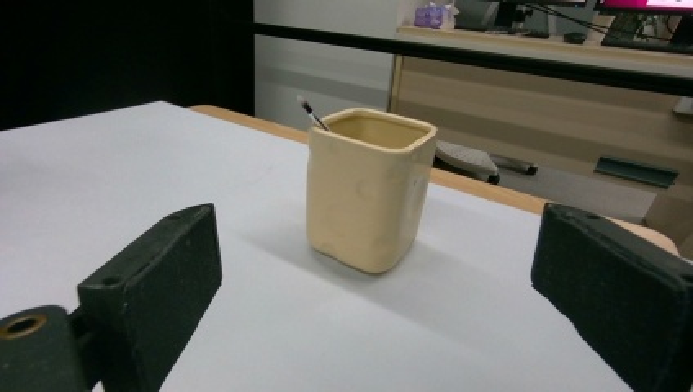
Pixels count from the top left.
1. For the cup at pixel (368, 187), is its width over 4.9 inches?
no
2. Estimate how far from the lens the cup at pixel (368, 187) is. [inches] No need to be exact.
9
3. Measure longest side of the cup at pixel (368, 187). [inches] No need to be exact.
5
